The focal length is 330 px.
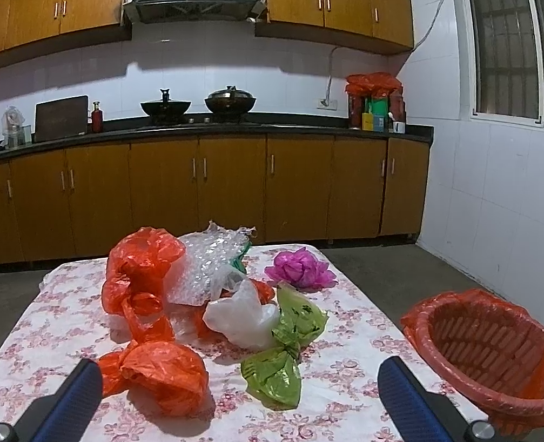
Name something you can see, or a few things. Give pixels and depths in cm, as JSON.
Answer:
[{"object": "green bag", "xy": [279, 371], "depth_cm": 33.1}, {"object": "taller orange bag", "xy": [136, 268], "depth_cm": 39.1}, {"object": "purple wad", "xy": [297, 268], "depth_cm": 51.4}, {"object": "dark counter", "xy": [190, 125], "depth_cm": 187.9}, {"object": "white bag", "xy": [242, 317], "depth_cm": 35.7}]

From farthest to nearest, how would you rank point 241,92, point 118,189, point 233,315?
point 241,92 → point 118,189 → point 233,315

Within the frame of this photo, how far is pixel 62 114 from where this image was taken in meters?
1.935

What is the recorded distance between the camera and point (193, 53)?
83.51 inches

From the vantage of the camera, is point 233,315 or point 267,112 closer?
point 233,315

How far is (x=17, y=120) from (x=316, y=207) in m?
2.122

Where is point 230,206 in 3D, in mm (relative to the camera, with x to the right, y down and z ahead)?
(-235, -88, 1911)

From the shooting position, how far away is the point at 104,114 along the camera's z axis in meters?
2.061

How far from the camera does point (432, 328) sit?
1.449ft

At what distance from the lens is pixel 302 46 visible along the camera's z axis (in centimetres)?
229.9

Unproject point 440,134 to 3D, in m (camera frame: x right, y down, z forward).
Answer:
(1.152, -0.624, 2.017)

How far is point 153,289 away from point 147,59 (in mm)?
2193

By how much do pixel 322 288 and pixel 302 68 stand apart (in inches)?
87.18

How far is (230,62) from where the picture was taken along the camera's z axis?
2.208 m

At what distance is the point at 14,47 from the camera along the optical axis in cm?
145.8

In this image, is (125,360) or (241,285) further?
(241,285)

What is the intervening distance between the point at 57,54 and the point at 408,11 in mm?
2604

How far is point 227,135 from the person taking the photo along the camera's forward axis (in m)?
1.799
